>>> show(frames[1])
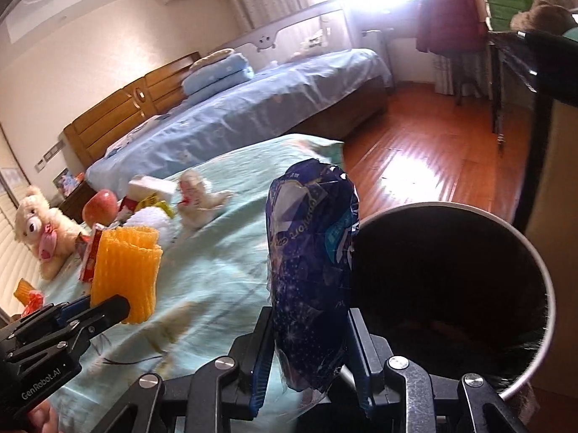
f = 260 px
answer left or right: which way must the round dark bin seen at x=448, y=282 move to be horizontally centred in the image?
left
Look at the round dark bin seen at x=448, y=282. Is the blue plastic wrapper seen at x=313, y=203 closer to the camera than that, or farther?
closer
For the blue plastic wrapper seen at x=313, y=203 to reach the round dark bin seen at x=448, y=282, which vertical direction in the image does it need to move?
down
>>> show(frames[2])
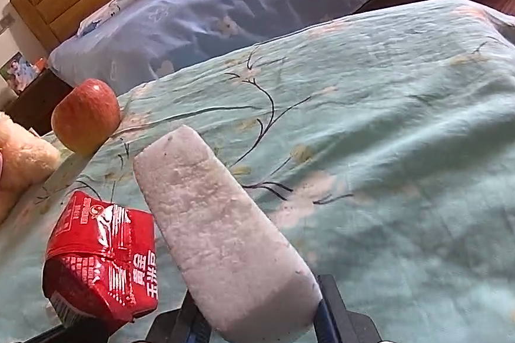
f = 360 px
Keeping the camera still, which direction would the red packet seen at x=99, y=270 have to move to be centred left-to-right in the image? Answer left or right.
right
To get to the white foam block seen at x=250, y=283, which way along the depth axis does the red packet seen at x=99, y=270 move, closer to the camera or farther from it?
closer
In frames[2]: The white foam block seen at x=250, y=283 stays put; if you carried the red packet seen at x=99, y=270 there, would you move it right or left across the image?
right
